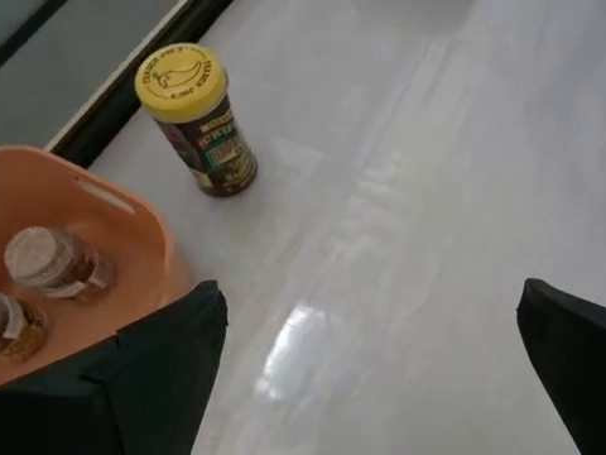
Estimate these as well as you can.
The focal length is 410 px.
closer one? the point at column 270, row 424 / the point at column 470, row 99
The point at column 270, row 424 is closer.
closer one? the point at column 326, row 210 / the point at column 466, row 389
The point at column 466, row 389 is closer.
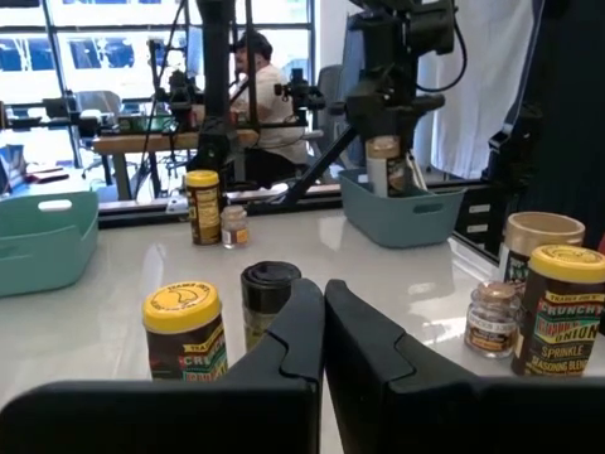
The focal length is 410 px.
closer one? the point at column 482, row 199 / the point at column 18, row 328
The point at column 18, row 328 is closer.
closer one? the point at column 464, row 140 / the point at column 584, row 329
The point at column 584, row 329 is closer.
